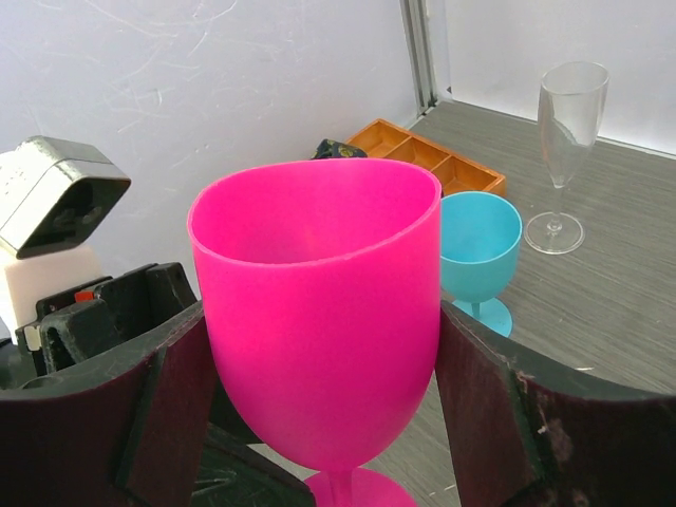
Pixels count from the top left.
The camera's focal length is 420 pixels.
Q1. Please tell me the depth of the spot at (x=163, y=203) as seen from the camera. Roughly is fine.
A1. About 57 centimeters

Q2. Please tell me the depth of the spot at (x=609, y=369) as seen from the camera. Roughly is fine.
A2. About 40 centimeters

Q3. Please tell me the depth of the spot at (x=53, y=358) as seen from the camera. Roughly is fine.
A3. About 13 centimeters

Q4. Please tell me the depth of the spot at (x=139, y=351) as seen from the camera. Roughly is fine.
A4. About 9 centimeters

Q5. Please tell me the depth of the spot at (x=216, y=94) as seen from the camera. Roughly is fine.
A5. About 55 centimeters

